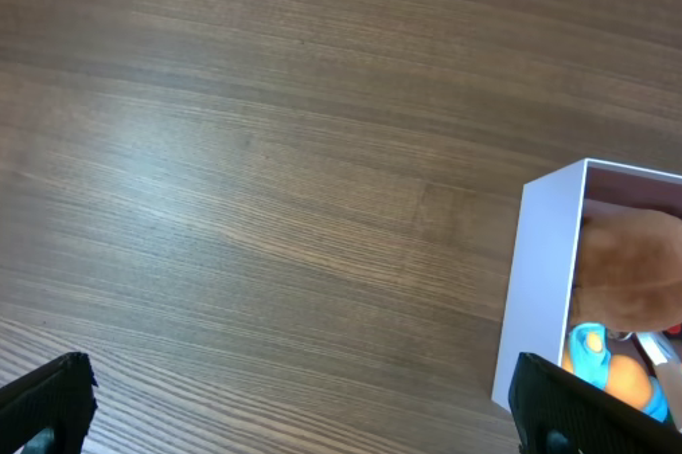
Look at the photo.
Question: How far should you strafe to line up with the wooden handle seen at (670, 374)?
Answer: The sideways correction needed to align the end effector with the wooden handle seen at (670, 374) is 272 mm to the right.

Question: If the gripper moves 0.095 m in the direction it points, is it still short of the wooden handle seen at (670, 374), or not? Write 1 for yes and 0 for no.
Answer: 1

